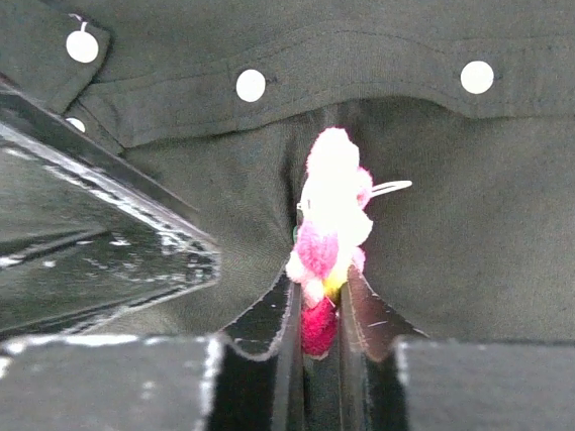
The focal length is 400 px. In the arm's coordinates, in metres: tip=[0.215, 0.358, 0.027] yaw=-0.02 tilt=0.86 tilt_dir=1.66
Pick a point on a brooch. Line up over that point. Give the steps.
Brooch: at (330, 226)
Where the gripper would land: (322, 268)
Offset right in the picture ≈ 0.008 m
Offset up in the picture ≈ 0.017 m
Picture right, in the arm's axes = (cos(yaw), sin(yaw)) = (cos(-0.02), sin(-0.02)) = (1.000, -0.020)
Picture up, in the arm's axes = (-sin(yaw), cos(yaw)) = (0.020, 1.000)
Move = offset right × picture right + offset up × picture up = 0.008 × (1.000, -0.020) + 0.017 × (0.020, 1.000) = (0.008, 0.017) m
Target = tip + move = (0.215, 0.358) + (0.008, 0.017) = (0.223, 0.375) m
Length of the move = √(0.008² + 0.017²) = 0.019 m
Lined up before the move (within 0.02 m)? 0.019 < 0.02, so yes
